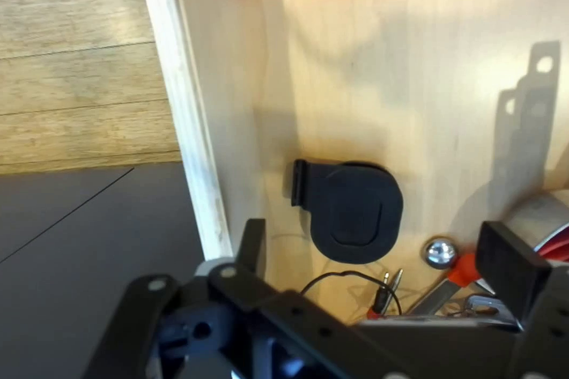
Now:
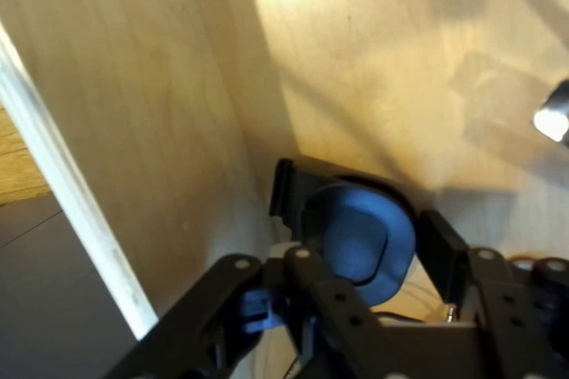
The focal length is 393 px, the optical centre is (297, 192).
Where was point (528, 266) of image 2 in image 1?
[444, 244]
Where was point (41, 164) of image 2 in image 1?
[182, 141]
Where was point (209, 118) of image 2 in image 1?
[247, 123]
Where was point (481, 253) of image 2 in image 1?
on the gripper
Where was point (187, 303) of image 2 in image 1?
on the gripper
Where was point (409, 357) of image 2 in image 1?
on the gripper
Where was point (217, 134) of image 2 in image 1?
[249, 136]
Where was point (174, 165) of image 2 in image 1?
[236, 154]
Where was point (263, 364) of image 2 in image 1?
hidden
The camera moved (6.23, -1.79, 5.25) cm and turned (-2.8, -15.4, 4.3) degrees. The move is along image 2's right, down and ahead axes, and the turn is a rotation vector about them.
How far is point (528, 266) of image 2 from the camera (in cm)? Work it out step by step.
Match in image 1: (444, 244)
Lens distortion: small
Corrected for the turn = (444, 244) rotated by (2.8, 15.4, -4.3) degrees = (584, 214)
Parallax in x = 584 - 528 = 56 px
Pixels from centre = 584 - 297 = 287 px
Depth = (focal length × move right - pixels from centre × move ahead) / parallax = (393 × 6.23 - 287 × 5.25) / 56 = (2448.39 - 1506.75) / 56 = 941.64 / 56 = 16.8 cm
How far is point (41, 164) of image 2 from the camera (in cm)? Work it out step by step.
Match in image 1: (182, 141)
Lens distortion: small
Corrected for the turn = (182, 141) rotated by (2.8, 15.4, -4.3) degrees = (286, 128)
Parallax in x = 286 - 41 = 245 px
Pixels from centre = 286 - 297 = -11 px
Depth = (focal length × move right - pixels from centre × move ahead) / parallax = (393 × 6.23 - (-11) × 5.25) / 245 = (2448.39 - (-57.75)) / 245 = 2506.14 / 245 = 10.2 cm
